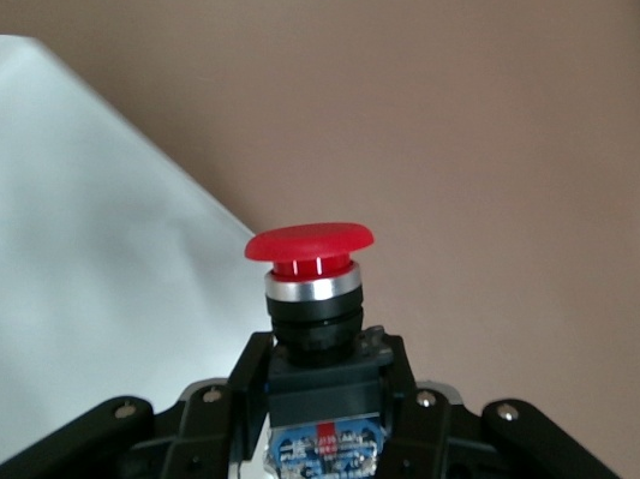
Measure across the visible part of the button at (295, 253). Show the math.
Physical span: about 3.8 cm
Edge pixels: (251, 260), (372, 243)
Apparent span = sqrt((372 - 251)^2 + (260 - 243)^2) = 122 px
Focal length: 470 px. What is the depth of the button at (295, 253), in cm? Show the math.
Distance from the camera = focal length * physical span / apparent span = 470 * 3.8 / 122 = 14.6 cm
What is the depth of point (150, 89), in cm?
41.0
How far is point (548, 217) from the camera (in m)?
0.461
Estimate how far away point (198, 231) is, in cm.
28.2
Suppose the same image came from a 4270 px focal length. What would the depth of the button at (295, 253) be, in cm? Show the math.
Distance from the camera = focal length * physical span / apparent span = 4270 * 3.8 / 122 = 133.0 cm
